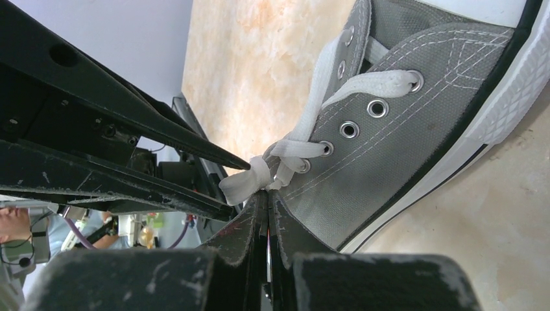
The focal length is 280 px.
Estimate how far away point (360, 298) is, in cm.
3.0
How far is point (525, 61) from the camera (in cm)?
9.3
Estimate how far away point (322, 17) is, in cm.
22.2
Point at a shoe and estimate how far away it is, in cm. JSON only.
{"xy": [432, 70], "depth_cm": 10.4}
